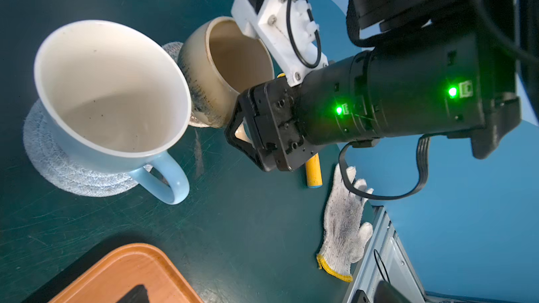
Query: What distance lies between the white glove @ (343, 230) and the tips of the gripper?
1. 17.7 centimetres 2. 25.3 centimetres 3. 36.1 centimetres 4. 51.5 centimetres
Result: 3
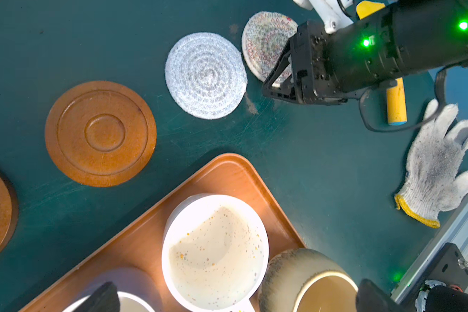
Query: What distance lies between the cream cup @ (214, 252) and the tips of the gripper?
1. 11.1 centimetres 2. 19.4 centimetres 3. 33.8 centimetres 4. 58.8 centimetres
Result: 2
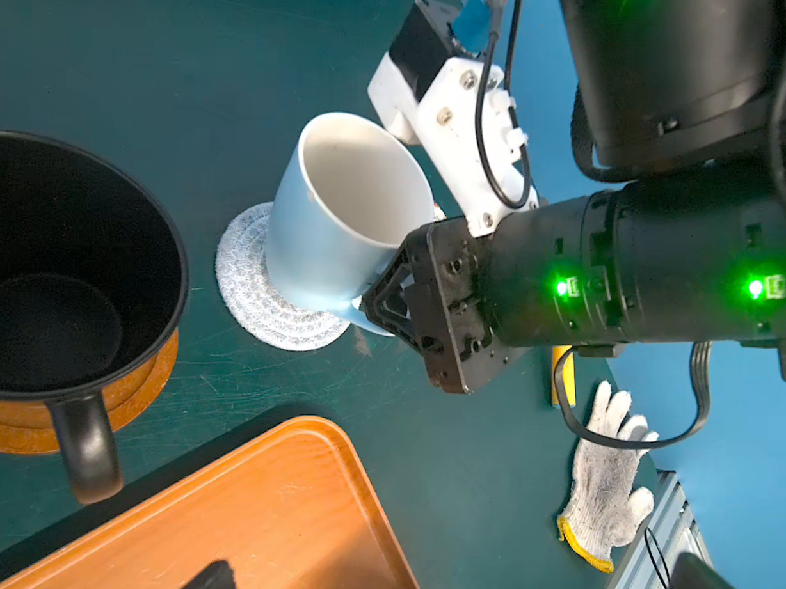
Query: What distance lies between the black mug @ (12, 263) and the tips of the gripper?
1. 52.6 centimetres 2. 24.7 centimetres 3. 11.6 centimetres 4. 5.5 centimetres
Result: 2
